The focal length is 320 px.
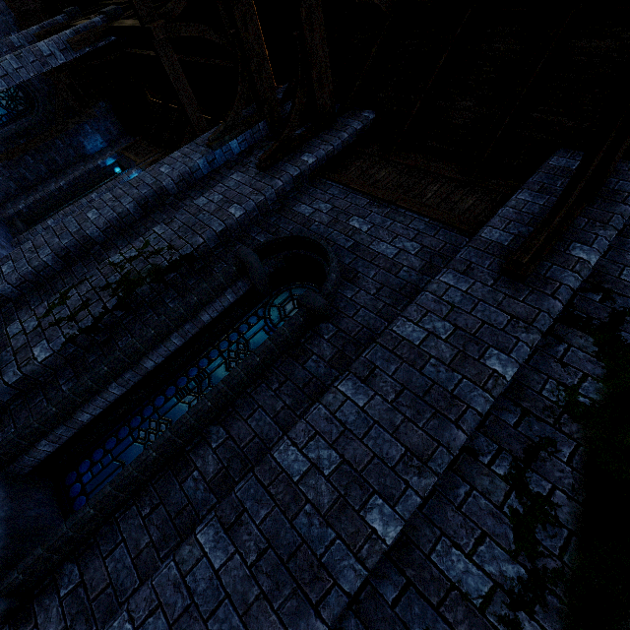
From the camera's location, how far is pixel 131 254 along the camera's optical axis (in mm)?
4469

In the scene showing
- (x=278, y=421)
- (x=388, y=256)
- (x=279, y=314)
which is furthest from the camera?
(x=279, y=314)

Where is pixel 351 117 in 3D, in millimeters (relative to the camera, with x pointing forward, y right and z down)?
(5484, 643, -3436)

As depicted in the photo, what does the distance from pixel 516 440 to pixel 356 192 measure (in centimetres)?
371

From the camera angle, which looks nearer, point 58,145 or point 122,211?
point 122,211

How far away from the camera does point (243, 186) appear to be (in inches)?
193

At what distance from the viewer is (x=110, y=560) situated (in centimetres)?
255

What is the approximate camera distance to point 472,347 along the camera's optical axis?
8.70 feet

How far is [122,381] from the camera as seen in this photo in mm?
3551

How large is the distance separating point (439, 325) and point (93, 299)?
4175mm

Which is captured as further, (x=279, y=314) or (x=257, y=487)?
(x=279, y=314)

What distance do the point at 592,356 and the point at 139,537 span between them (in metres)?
4.10

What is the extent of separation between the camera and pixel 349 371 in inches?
109

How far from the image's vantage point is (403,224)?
4090 mm

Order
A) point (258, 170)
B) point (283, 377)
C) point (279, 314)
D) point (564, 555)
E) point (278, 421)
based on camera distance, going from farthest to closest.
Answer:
point (258, 170) > point (279, 314) > point (283, 377) > point (278, 421) > point (564, 555)

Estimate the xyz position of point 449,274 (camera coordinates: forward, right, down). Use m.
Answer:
(3.14, 1.34, -0.41)

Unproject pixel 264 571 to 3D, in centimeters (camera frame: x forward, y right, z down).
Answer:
(207, -33, 168)

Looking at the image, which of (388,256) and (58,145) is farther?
(58,145)

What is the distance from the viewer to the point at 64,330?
3.84m

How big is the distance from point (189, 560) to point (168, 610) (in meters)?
0.27

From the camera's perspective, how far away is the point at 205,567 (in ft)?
7.04

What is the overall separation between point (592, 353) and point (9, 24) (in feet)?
68.8

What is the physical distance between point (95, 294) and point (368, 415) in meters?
3.80
